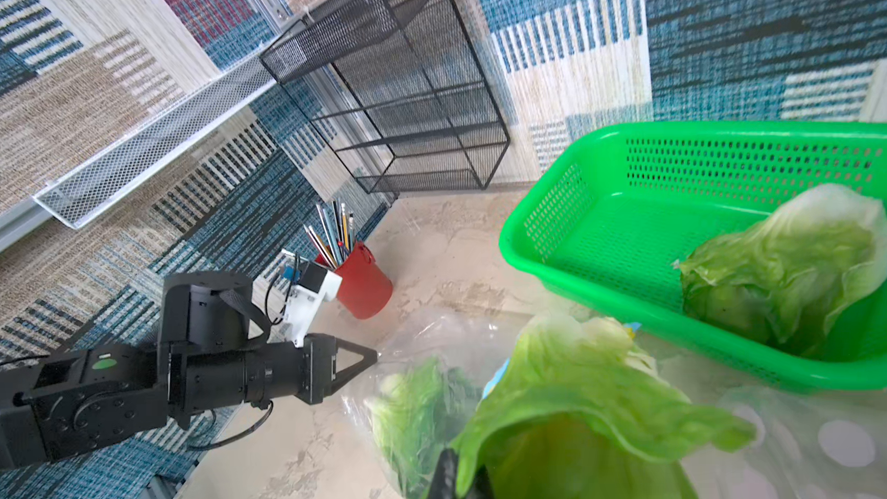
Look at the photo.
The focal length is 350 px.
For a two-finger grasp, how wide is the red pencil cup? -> Around 11.0cm
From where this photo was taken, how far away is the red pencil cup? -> Around 62.0cm
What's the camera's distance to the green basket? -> Around 52.7cm
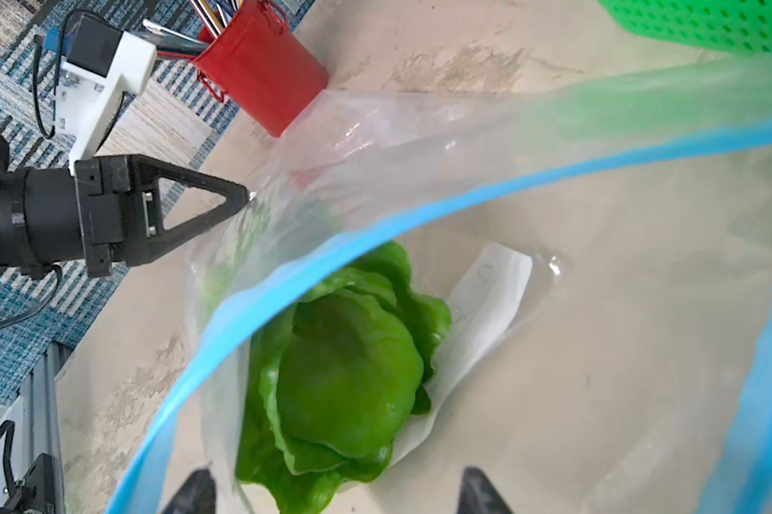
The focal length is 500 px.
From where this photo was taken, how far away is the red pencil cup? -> Around 48.8cm
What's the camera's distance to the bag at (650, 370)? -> Around 19.3cm
